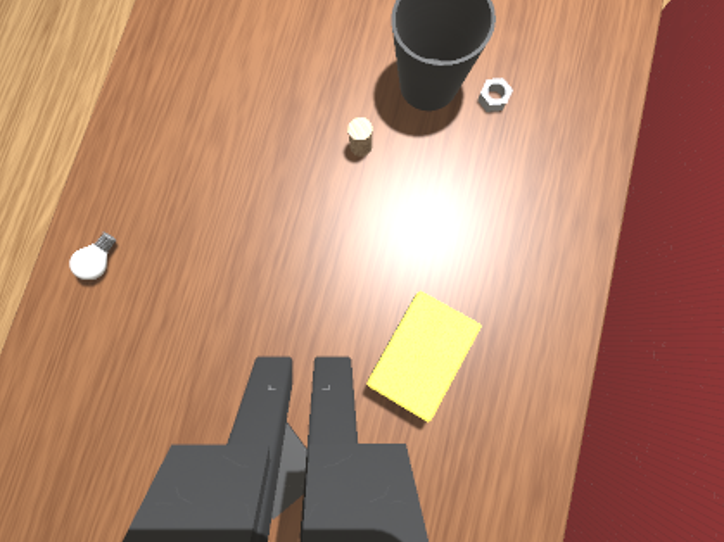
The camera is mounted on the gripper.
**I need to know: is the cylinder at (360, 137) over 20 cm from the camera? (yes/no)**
yes

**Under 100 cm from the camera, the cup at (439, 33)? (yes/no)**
yes

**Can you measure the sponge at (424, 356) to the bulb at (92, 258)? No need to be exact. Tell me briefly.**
About 30 cm apart.

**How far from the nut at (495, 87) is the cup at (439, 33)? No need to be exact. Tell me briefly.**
About 7 cm apart.

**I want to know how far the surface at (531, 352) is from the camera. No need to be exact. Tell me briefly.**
Estimated at 40 cm.

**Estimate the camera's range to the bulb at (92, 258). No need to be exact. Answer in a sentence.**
The camera is 40 cm from the bulb at (92, 258).

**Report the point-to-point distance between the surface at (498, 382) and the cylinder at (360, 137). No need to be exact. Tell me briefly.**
About 24 cm, straight-line.

